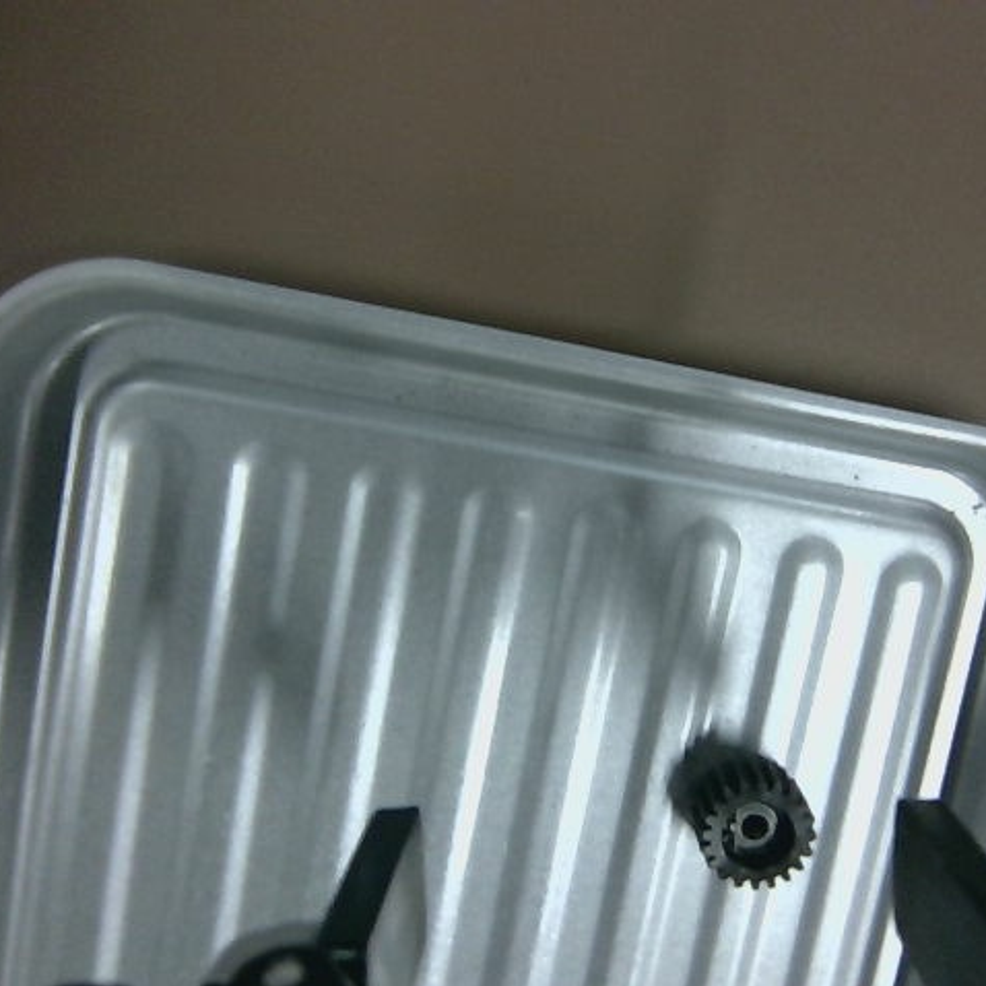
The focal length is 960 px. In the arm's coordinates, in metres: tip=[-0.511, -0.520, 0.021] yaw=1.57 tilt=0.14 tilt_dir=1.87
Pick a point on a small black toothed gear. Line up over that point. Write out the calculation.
Small black toothed gear: pixel (747, 813)
Spot straight below the gripper: (628, 785)
Gap right in the picture ~ 0.021 m
Gap up in the picture ~ -0.004 m
Picture right, in the arm's axes = (cos(yaw), sin(yaw)) = (cos(1.57), sin(1.57)) = (0.001, 1.000)
Picture up, in the arm's axes = (-sin(yaw), cos(yaw)) = (-1.000, 0.001)
Move = gap right * picture right + gap up * picture up = 0.021 * (0.001, 1.000) + (-0.004) * (-1.000, 0.001) = (0.004, 0.021) m
New position = tip + move = (-0.511, -0.520) + (0.004, 0.021) = (-0.507, -0.499) m
Length of the move = sqrt(0.004**2 + 0.021**2) = 0.021 m
Lined up to begin with (within 0.02 m)? 0.021 >= 0.02, so no
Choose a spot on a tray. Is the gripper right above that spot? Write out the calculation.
Tray: pixel (283, 566)
Spot straight below the gripper: (628, 785)
Gap right in the picture ~ -0.062 m
Gap up in the picture ~ 0.045 m
Picture right, in the arm's axes = (cos(yaw), sin(yaw)) = (cos(1.57), sin(1.57)) = (0.001, 1.000)
Picture up, in the arm's axes = (-sin(yaw), cos(yaw)) = (-1.000, 0.001)
Move = gap right * picture right + gap up * picture up = -0.062 * (0.001, 1.000) + 0.045 * (-1.000, 0.001) = (-0.045, -0.062) m
New position = tip + move = (-0.511, -0.520) + (-0.045, -0.062) = (-0.556, -0.582) m
Length of the move = sqrt((-0.045)**2 + (-0.062)**2) = 0.077 m
Lined up (within 0.02 m)? 0.077 >= 0.02, so no
